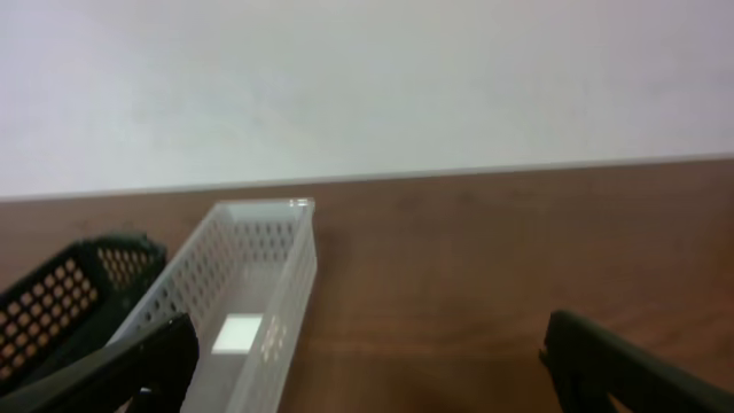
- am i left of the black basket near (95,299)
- no
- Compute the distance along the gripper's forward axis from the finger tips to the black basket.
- 26.0 centimetres more.
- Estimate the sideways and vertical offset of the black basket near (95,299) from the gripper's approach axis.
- It's 30.4 centimetres left and 19.9 centimetres down in the gripper's frame.
